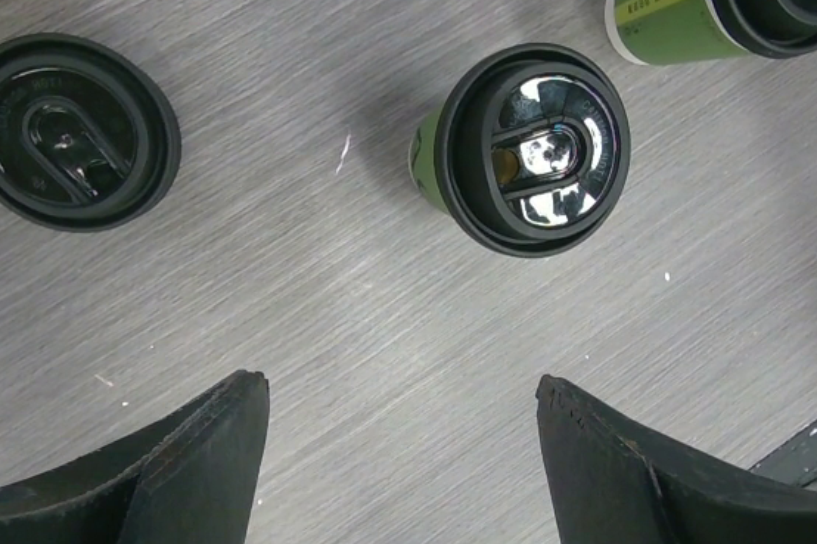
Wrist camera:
(1) How far does the TCP still need to travel forward to reach the level of the black lid at (70, 134)? (in centimetres) Roughly is fine. Tell me briefly.
Solution: Still 15 cm.
(2) If I wanted my jaws lined up with the black lid at (70, 134), how far would I slide sideways? (in centimetres) Roughly is fine. Reply in plain English.
Solution: 15 cm left to line up with the black lid at (70, 134).
(3) I need to line up with the cup at (522, 154). How far sideways? (in centimetres) Roughly is fine. Tell me briefly.
Solution: About 5 cm right, I think.
